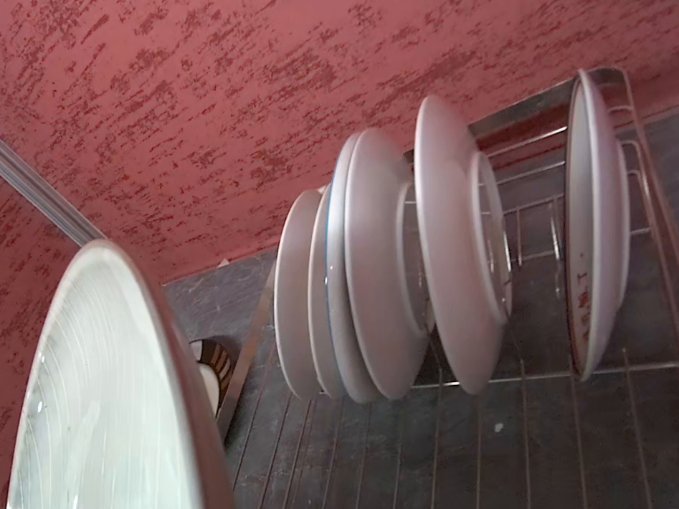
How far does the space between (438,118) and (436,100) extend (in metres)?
0.019

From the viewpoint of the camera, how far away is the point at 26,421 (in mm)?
196

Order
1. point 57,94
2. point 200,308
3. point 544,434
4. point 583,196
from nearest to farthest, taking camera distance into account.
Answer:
1. point 583,196
2. point 544,434
3. point 57,94
4. point 200,308

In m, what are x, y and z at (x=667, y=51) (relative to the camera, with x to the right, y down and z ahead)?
(0.274, -0.164, 0.510)

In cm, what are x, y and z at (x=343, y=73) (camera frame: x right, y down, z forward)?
(-0.2, -18.6, 55.8)

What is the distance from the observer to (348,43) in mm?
532

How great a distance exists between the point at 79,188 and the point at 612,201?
0.786 meters

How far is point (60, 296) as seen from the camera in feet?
0.560

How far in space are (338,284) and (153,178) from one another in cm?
52.5

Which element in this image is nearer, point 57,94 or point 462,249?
point 462,249

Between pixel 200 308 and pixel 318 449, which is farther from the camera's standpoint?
pixel 200 308

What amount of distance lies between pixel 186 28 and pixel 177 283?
46.0 cm

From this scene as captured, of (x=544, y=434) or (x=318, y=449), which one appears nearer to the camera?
(x=544, y=434)

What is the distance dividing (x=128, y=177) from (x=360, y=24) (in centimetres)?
43.8

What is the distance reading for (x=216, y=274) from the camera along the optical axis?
0.804 m

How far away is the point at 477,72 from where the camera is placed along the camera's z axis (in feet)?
1.772

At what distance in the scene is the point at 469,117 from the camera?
57.8 centimetres

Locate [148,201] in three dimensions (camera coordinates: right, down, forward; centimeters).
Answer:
(-32.5, -8.6, 77.2)

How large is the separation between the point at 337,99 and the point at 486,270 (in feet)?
1.068

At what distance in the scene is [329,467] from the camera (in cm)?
44.8

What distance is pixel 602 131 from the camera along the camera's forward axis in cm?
28.6

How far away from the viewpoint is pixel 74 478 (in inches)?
6.57

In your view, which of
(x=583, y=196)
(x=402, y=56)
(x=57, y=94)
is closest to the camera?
(x=583, y=196)
